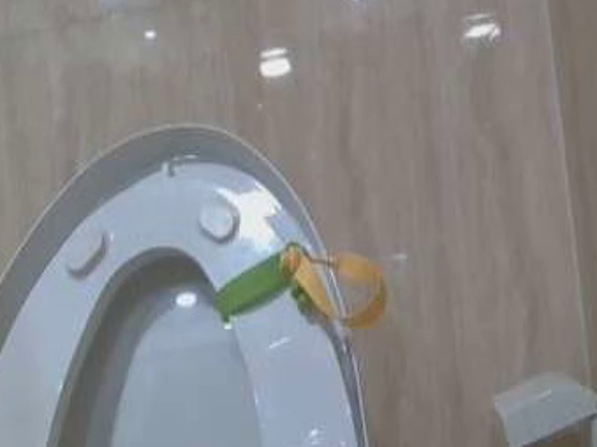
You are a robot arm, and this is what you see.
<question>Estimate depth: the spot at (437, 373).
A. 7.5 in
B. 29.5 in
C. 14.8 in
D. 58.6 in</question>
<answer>B</answer>
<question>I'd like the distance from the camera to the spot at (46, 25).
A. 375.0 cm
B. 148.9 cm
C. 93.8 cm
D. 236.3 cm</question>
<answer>C</answer>
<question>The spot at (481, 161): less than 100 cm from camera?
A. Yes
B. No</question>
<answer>A</answer>
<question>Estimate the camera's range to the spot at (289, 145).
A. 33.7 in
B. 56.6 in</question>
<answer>A</answer>
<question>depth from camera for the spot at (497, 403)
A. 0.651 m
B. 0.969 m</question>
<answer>A</answer>
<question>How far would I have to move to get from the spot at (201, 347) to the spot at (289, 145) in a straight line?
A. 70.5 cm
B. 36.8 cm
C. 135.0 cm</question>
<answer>B</answer>
